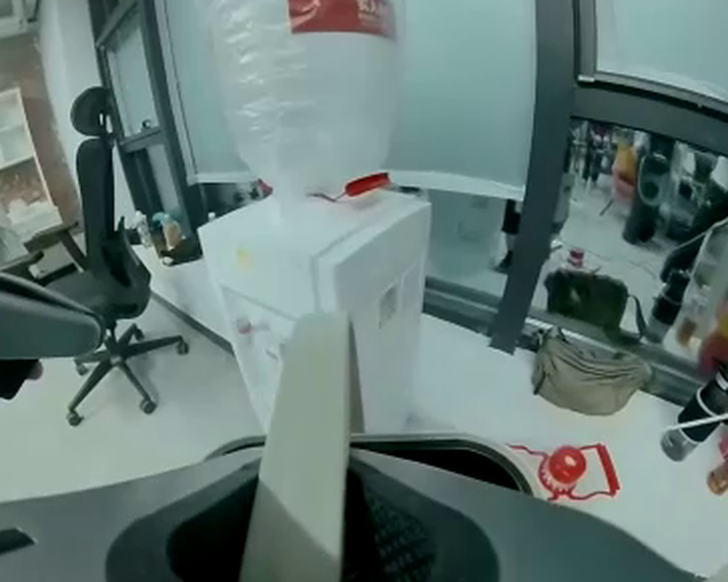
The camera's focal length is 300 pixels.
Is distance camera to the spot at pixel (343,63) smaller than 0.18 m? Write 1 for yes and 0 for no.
0
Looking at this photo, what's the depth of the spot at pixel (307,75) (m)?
The depth is 0.299 m.
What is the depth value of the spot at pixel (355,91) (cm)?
32.8 cm from the camera.
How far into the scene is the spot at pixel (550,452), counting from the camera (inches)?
Approximately 23.7 in.
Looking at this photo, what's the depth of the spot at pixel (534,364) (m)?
Approximately 0.825 m.
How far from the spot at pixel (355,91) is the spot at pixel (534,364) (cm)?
About 83.0 cm apart.
